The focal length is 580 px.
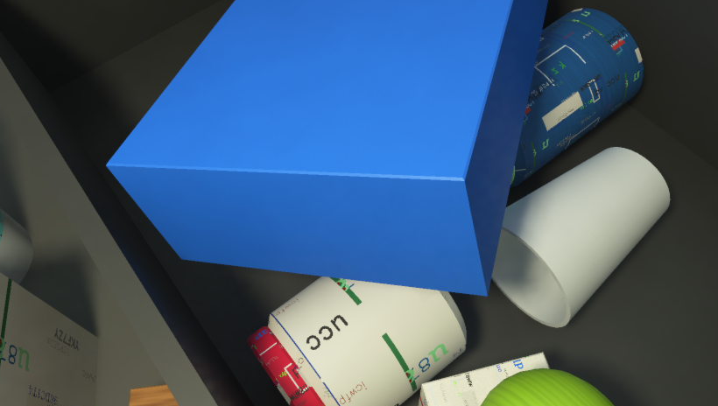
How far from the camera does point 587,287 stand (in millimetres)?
347

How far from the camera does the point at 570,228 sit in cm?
34.5

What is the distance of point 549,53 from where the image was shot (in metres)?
0.41

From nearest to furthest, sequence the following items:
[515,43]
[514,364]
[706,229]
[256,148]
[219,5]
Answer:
[256,148], [515,43], [514,364], [706,229], [219,5]

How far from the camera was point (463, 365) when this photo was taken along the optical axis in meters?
0.39

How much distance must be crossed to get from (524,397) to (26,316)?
26.9 cm

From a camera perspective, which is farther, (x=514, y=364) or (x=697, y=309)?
(x=697, y=309)

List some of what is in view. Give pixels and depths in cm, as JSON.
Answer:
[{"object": "cup", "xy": [576, 233], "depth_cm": 34.5}, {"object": "box", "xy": [343, 136], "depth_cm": 23.0}, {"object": "jar", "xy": [358, 344], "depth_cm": 31.0}]

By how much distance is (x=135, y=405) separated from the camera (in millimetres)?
347

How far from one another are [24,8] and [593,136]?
46.6cm

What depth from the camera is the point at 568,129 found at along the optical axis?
16.03 inches

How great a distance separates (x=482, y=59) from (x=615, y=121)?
287 millimetres

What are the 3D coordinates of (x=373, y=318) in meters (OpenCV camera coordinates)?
(0.008, 0.063, 0.315)

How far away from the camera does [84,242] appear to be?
0.26m

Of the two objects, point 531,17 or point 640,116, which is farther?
point 640,116

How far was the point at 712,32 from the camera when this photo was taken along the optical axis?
1.272ft

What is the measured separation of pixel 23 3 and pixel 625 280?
501 mm

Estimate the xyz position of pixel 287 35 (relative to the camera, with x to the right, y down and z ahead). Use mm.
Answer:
(-36, -85, 297)
